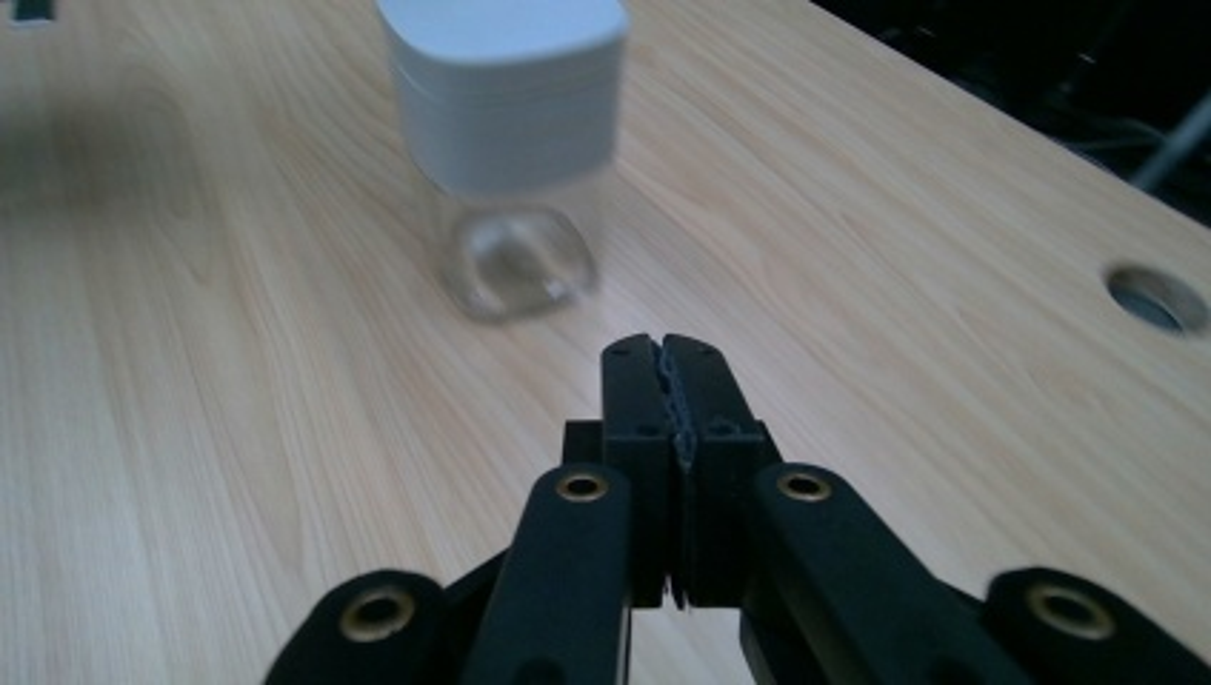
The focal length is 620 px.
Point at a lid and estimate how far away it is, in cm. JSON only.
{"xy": [478, 49], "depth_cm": 17.9}
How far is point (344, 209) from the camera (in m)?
0.306
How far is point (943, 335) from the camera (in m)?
0.286
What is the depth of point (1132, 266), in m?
0.328
